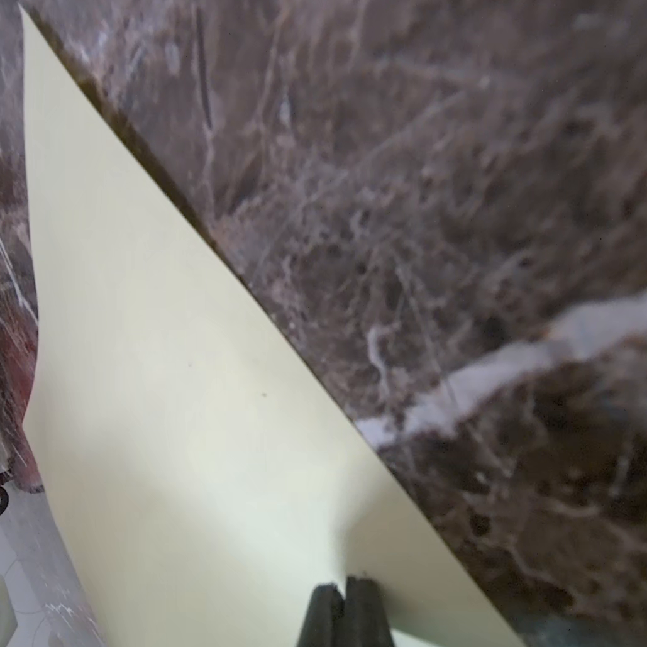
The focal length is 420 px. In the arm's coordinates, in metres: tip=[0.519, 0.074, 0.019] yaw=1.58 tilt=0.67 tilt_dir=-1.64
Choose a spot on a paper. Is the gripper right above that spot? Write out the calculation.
Paper: pixel (181, 348)
Going straight down, the gripper lands at: (355, 595)
Offset right in the image ≈ -0.056 m
Offset up in the image ≈ 0.044 m
Image right, in the arm's axes = (cos(yaw), sin(yaw)) = (cos(1.58), sin(1.58)) = (-0.009, 1.000)
Image up, in the arm's axes = (-sin(yaw), cos(yaw)) = (-1.000, -0.009)
Move = offset right × image right + offset up × image up = -0.056 × (-0.009, 1.000) + 0.044 × (-1.000, -0.009) = (-0.043, -0.056) m
Target = tip + move = (0.519, 0.074) + (-0.043, -0.056) = (0.476, 0.018) m
Distance to move = √((-0.043)² + (-0.056)²) = 0.071 m
Lined up (within 0.02 m)? 0.071 ≥ 0.02, so no
